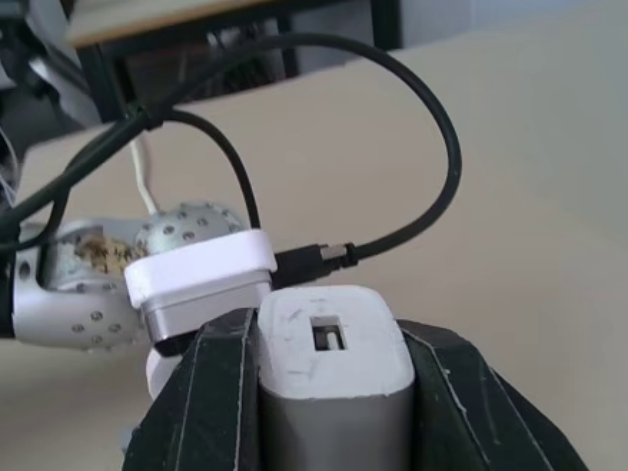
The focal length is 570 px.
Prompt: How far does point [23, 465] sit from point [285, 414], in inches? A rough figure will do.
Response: Roughly 10 in in a straight line.

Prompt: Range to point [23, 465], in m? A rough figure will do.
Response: Point [23, 465] sits about 0.27 m away.

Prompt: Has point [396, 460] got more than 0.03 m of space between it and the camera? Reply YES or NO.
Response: YES

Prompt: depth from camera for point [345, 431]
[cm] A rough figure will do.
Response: I'd say 7 cm.

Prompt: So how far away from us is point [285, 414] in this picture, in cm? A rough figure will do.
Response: Looks like 7 cm.

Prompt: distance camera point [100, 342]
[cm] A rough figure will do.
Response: Approximately 27 cm.

